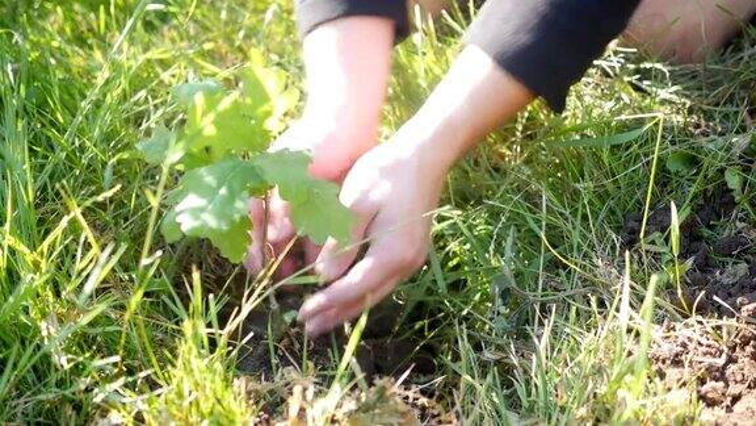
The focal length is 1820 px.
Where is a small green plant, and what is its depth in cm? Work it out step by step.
Position in the image: (238, 165)
Opposite edges: (172, 96), (316, 241)
Size in pixels = √((316 - 172)² + (241 - 96)²) = 204 px
Physical size ≈ 17.0 cm
Depth = focal length × physical size / size in pixels = 1820 × 17.0 / 204 = 151.7 cm
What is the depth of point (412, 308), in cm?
169.3
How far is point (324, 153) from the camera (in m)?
1.659
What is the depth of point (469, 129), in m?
1.693
